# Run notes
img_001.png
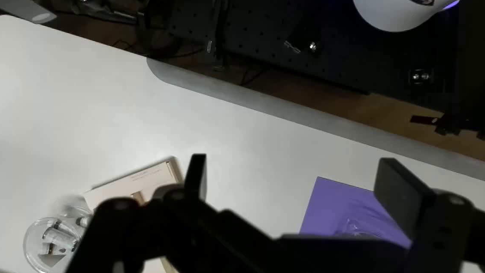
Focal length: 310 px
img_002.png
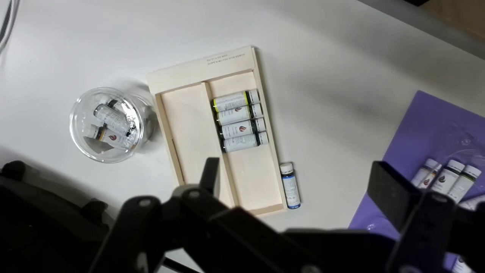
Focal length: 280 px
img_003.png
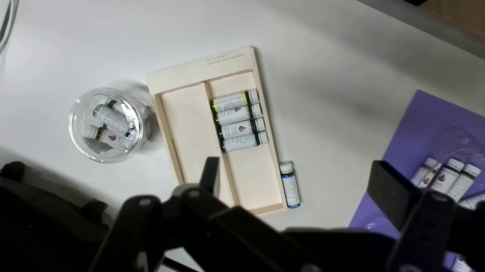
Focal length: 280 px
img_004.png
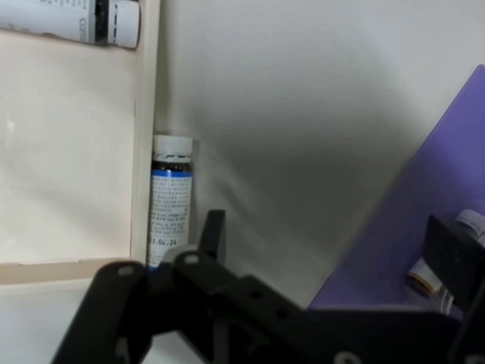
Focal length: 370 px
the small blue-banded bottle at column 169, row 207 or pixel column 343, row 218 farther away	pixel column 343, row 218
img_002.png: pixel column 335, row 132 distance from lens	488 mm
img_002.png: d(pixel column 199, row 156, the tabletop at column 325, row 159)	226 mm
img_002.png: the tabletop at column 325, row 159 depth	497 mm
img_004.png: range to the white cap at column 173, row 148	204 mm
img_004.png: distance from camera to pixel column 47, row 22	174 mm
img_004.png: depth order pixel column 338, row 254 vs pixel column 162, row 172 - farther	pixel column 338, row 254
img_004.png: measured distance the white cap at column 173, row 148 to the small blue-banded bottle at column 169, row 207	33 mm
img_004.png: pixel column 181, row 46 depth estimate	215 mm
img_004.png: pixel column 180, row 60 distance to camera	216 mm
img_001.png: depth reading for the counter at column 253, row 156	611 mm
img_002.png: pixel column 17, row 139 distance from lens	512 mm
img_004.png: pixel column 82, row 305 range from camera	95 mm
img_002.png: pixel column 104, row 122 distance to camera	437 mm
